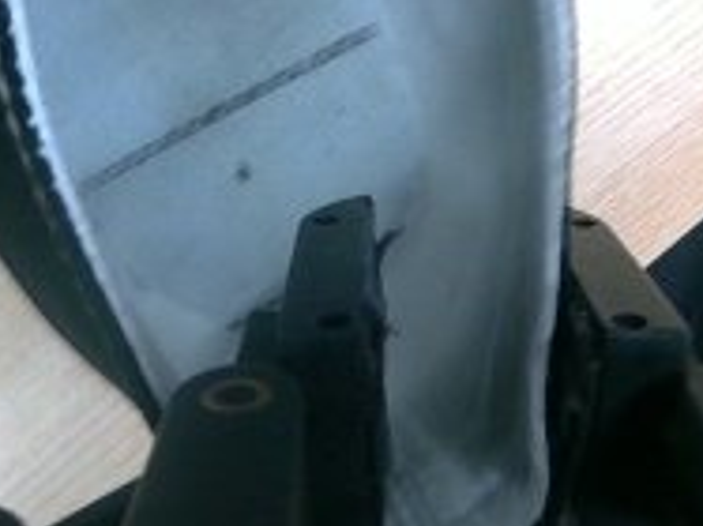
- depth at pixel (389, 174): 14 centimetres.
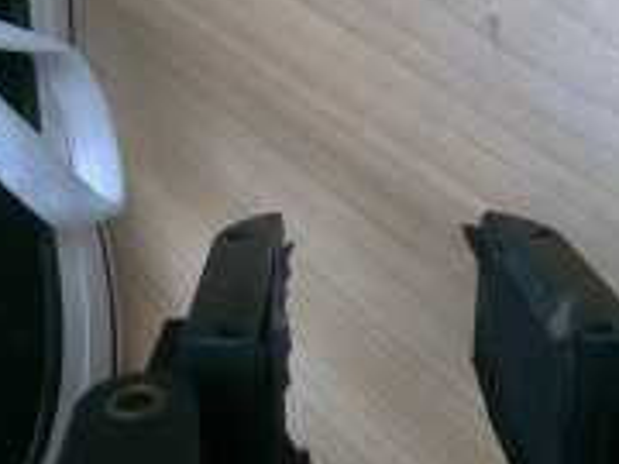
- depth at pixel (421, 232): 15 centimetres.
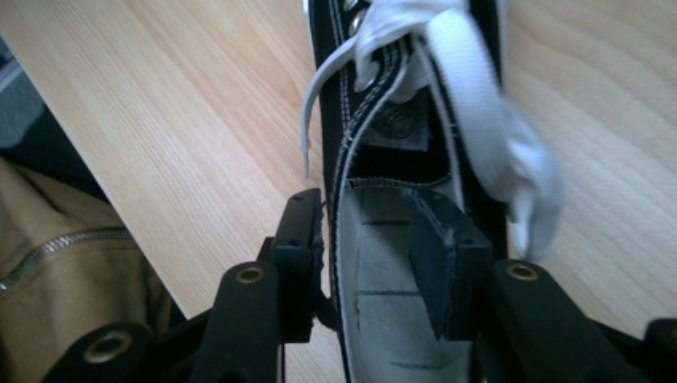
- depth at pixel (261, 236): 18 centimetres.
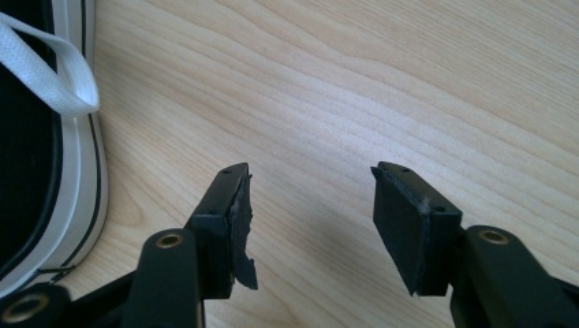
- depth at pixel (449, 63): 15 centimetres.
